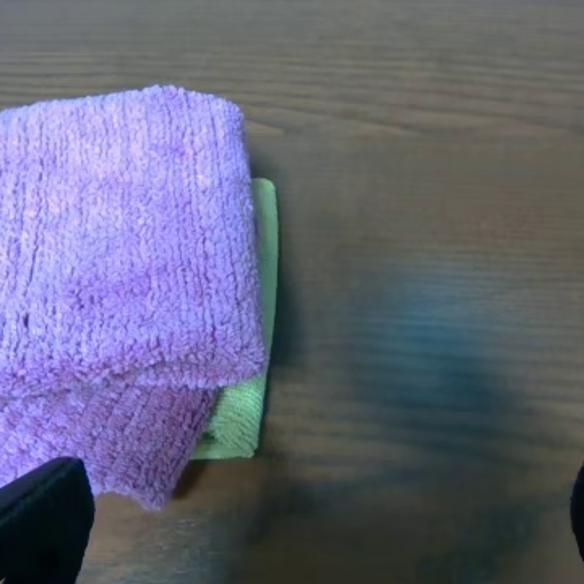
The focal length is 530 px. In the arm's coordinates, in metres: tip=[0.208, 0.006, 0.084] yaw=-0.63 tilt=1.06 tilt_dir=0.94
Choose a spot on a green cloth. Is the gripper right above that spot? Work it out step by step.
Green cloth: at (229, 438)
Going straight down, the gripper lands at: (319, 558)
Gap right in the picture ≈ -0.033 m
Gap up in the picture ≈ 0.037 m
Picture right, in the arm's axes = (cos(yaw), sin(yaw)) = (cos(-0.63), sin(-0.63)) = (0.808, -0.589)
Picture up, in the arm's axes = (-sin(yaw), cos(yaw)) = (0.589, 0.808)
Move = gap right × picture right + gap up × picture up = -0.033 × (0.808, -0.589) + 0.037 × (0.589, 0.808) = (-0.005, 0.049) m
New position = tip + move = (0.208, 0.006) + (-0.005, 0.049) = (0.203, 0.055) m
Length of the move = √((-0.005)² + 0.049²) = 0.049 m
Lined up (within 0.02 m)? 0.049 ≥ 0.02, so no
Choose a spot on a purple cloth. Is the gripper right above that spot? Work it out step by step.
Purple cloth: at (31, 297)
Going straight down, the gripper lands at: (319, 558)
Gap right in the picture ≈ -0.090 m
Gap up in the picture ≈ 0.063 m
Picture right, in the arm's axes = (cos(yaw), sin(yaw)) = (cos(-0.63), sin(-0.63)) = (0.808, -0.589)
Picture up, in the arm's axes = (-sin(yaw), cos(yaw)) = (0.589, 0.808)
Move = gap right × picture right + gap up × picture up = -0.090 × (0.808, -0.589) + 0.063 × (0.589, 0.808) = (-0.036, 0.104) m
New position = tip + move = (0.208, 0.006) + (-0.036, 0.104) = (0.172, 0.110) m
Length of the move = √((-0.036)² + 0.104²) = 0.110 m
Lined up (within 0.02 m)? 0.110 ≥ 0.02, so no
